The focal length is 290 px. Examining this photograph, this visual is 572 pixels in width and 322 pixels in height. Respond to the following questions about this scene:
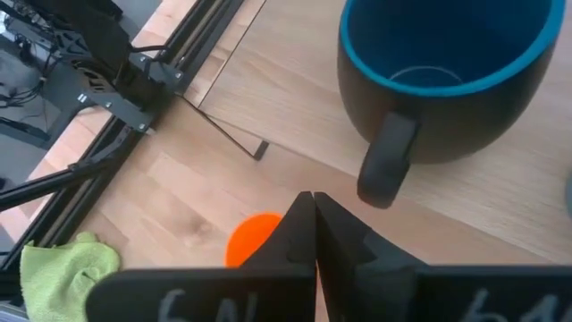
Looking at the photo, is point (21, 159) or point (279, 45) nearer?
point (279, 45)

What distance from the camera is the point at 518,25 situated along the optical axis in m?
0.143

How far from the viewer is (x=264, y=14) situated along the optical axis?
320mm

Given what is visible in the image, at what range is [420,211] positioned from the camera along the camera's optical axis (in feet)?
1.108

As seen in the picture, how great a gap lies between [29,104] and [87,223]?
197.4 cm

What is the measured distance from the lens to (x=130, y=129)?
19.76 inches

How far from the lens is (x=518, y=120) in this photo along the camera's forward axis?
8.05 inches

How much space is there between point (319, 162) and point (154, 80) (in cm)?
38.4

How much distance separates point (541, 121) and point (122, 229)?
1.716 ft

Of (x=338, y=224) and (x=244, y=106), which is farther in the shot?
(x=244, y=106)

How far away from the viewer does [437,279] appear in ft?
0.117

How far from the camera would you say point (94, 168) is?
1.543 feet

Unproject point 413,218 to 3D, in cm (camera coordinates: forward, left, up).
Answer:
(33.7, -14.9, -6.7)

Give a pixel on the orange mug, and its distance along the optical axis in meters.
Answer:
(253, 237), 0.297 meters

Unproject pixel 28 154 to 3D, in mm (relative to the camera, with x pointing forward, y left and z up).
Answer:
(1744, 1553, 41)

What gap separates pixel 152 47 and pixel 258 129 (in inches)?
14.63

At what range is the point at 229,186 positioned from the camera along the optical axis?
0.427m

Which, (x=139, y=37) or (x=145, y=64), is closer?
(x=145, y=64)
